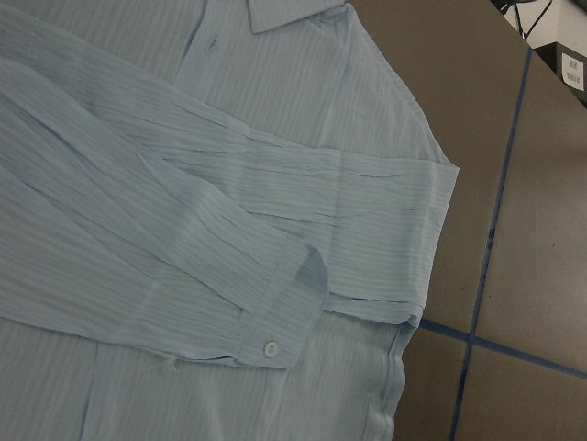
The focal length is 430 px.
<question>I'd like the distance from the camera to the spot at <504, 336>. Use cm.</question>
<answer>about 54.1 centimeters</answer>
<question>At what distance from the camera does the spot at <340, 136> appear, in cm?</question>
<answer>about 39.1 centimeters</answer>
<question>What is the depth value of the spot at <310, 291>, in cm?</question>
<answer>about 36.4 centimeters</answer>
<question>From the camera's viewpoint, is the spot at <218, 343> closer in than the spot at <540, 84>? (Y/N)</question>
<answer>Y</answer>
<question>How far does the camera sit from the spot at <74, 245>, in cm?</question>
<answer>about 26.7 centimeters</answer>
<question>In this picture, how far from the camera is the spot at <122, 262>, in cm?</question>
<answer>about 28.3 centimeters</answer>
<question>Find the distance between the spot at <122, 262> and the spot at <310, 291>. Use cm.</question>
<answer>about 15.5 centimeters</answer>
